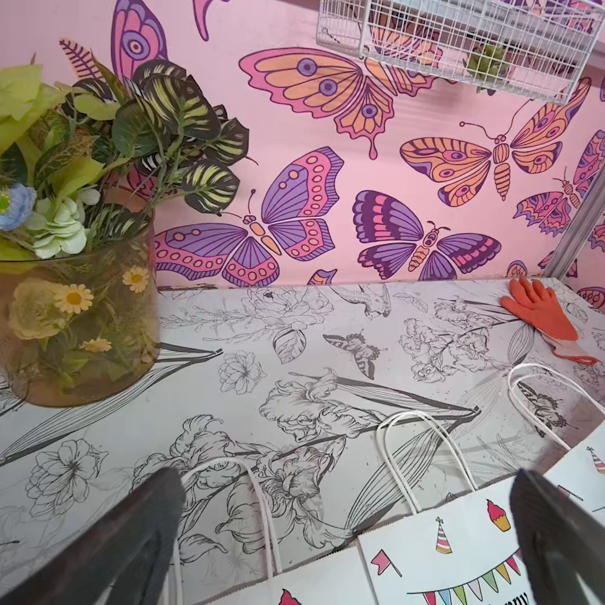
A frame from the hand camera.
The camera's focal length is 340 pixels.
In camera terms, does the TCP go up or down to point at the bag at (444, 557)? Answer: Down, toward the bag at (444, 557).
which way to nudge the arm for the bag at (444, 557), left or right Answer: Right, I think.
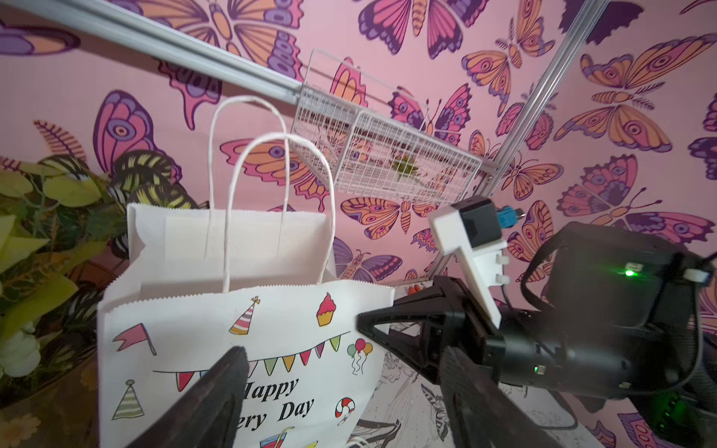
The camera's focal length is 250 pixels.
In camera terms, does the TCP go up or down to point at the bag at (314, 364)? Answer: Down, toward the bag at (314, 364).
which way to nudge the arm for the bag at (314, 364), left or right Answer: Left, I think.
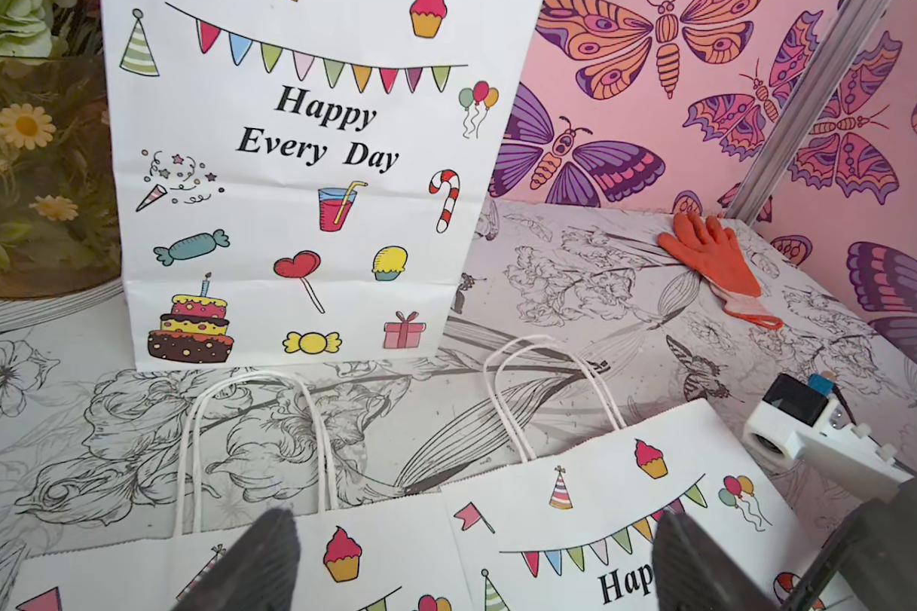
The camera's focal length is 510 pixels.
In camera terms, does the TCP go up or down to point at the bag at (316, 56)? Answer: Up, toward the bag at (316, 56).
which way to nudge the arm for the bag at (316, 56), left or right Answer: Left, I think.
